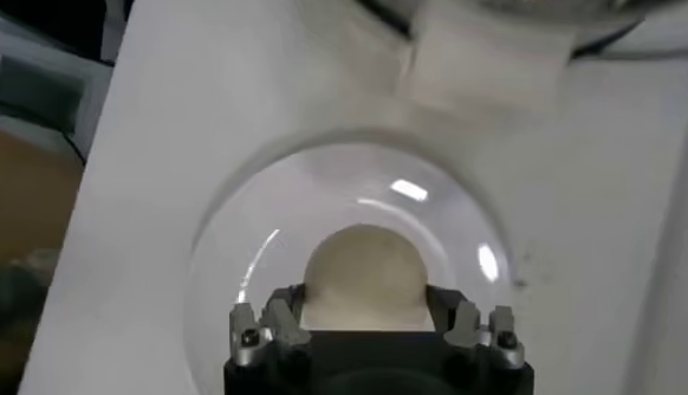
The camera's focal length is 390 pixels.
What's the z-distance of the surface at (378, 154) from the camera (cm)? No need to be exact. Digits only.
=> 37
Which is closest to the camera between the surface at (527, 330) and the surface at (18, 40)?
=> surface at (527, 330)
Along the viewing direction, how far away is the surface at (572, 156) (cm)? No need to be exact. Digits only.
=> 42
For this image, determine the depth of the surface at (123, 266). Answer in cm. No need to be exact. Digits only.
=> 36
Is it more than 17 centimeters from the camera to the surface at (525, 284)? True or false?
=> true
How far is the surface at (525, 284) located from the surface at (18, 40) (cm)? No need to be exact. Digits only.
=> 105
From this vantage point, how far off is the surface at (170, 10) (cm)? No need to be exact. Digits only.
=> 37
